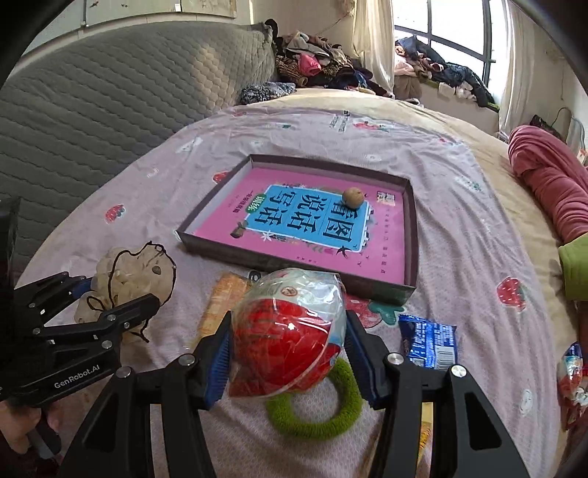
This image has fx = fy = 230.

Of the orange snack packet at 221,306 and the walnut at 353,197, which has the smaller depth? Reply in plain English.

The orange snack packet is the nearer one.

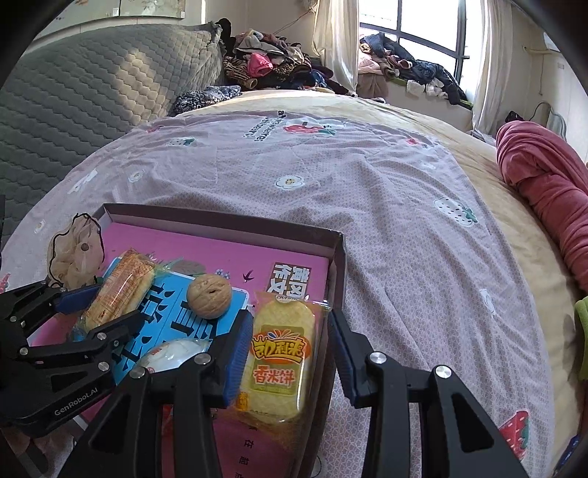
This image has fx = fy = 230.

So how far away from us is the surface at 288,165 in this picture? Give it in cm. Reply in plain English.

Approximately 30.0 centimeters.

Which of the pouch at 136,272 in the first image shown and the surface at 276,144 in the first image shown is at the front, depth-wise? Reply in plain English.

It looks like the pouch at 136,272 in the first image shown is nearer.

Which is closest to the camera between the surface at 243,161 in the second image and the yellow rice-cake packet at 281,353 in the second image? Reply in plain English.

the yellow rice-cake packet at 281,353 in the second image

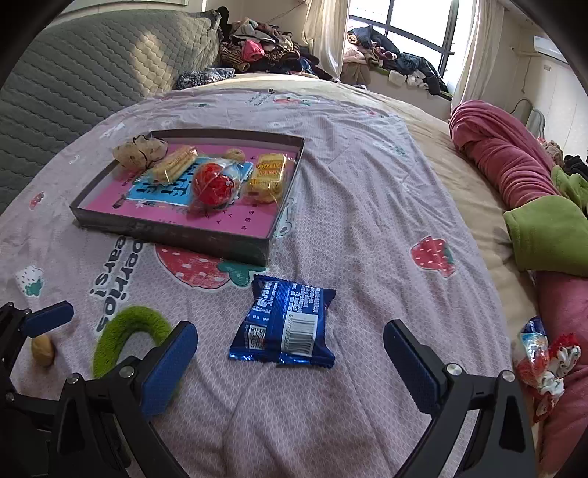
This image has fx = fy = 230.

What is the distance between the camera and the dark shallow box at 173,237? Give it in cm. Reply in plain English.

Depth: 20.0 centimeters.

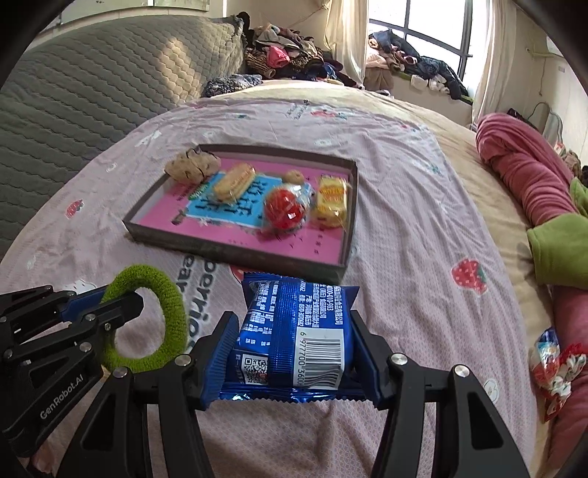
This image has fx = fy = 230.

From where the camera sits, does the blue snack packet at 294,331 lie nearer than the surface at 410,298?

Yes.

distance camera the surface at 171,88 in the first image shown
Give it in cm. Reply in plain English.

Somewhere near 61.0 centimeters.

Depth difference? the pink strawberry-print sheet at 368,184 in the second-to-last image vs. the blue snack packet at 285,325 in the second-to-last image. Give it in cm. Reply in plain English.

The pink strawberry-print sheet at 368,184 in the second-to-last image sits 15.7 centimeters further back.

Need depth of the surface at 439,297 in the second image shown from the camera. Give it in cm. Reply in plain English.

The camera is 17.0 centimeters from the surface at 439,297 in the second image shown.

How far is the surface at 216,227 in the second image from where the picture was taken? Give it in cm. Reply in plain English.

I'd say 20.8 centimeters.

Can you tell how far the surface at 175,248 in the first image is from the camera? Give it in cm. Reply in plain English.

Roughly 29.7 centimeters from the viewpoint.

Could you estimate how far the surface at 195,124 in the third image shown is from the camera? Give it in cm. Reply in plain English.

I'd say 38.2 centimeters.

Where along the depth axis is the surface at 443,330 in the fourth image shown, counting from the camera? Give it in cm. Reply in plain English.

It's about 18.8 centimeters away.

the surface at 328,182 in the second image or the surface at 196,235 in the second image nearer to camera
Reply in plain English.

The surface at 196,235 in the second image is closest.

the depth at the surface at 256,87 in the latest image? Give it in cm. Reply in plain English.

Its depth is about 100.2 centimeters.

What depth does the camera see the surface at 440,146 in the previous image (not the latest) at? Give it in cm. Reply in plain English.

55.1 centimeters, roughly.

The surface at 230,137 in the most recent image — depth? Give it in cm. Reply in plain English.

About 43.9 centimeters from the camera.

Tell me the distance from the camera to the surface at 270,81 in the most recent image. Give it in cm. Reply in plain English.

115.3 centimeters or so.

